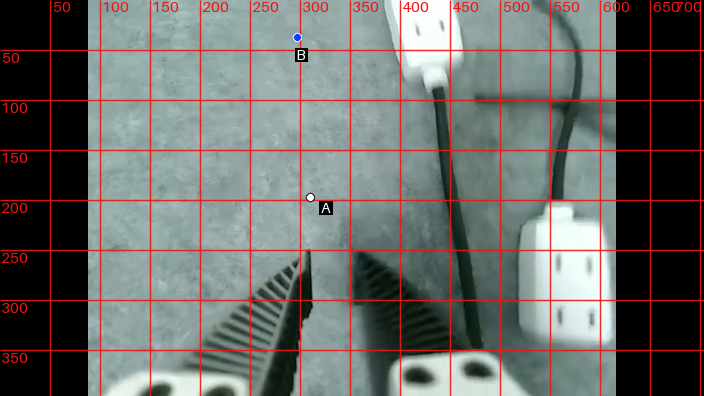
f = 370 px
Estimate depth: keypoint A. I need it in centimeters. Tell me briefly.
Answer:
That's 14.9 centimetres.
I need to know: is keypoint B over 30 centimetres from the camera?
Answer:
No
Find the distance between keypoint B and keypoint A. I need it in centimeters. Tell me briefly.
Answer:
~6.5 centimetres
